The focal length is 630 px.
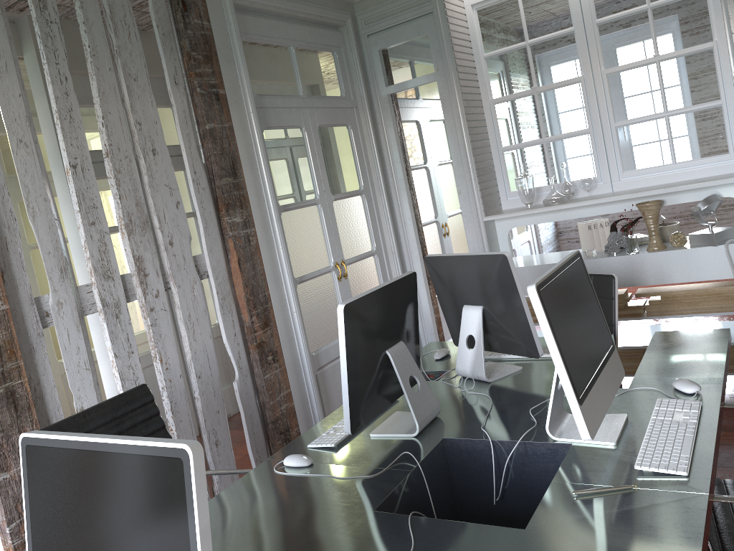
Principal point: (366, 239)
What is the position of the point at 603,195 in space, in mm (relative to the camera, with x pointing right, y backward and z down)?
(1445, -3883, -272)

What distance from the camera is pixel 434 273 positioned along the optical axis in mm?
2613

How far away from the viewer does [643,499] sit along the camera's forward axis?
4.67 feet

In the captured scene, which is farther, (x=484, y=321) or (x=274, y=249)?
(x=274, y=249)

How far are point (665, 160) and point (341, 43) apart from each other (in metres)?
2.16

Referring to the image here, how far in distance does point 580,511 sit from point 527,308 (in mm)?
945

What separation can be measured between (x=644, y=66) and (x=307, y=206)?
218cm

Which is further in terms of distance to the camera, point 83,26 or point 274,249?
point 274,249

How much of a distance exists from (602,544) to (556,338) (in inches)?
19.1

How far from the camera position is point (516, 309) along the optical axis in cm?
231

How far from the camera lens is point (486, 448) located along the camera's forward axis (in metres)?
1.91

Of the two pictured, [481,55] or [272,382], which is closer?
[272,382]

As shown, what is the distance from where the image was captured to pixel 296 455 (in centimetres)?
201

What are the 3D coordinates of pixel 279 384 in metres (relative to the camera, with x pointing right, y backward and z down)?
(-0.45, -3.23, 0.73)

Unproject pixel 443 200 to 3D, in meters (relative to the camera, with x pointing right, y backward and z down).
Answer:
(0.63, -5.21, -0.32)

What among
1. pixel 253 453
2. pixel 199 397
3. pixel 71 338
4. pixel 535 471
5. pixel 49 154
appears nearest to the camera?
pixel 535 471

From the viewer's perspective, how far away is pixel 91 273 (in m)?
2.49

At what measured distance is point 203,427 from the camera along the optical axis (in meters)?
2.85

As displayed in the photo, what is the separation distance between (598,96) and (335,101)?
1635 mm

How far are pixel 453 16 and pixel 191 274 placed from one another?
2.41 metres

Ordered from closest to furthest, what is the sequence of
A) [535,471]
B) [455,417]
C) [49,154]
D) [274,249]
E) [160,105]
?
[535,471] < [455,417] < [274,249] < [49,154] < [160,105]

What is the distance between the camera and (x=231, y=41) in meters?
3.25

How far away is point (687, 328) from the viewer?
3.89 m
